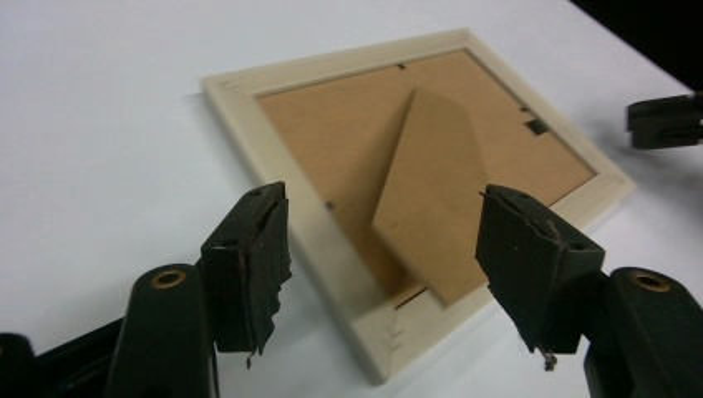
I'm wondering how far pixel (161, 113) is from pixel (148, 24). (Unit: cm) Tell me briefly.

9.4cm or so.

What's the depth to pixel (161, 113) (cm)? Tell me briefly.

Looks like 22.5cm.

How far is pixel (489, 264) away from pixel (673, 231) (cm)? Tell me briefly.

~28.2cm

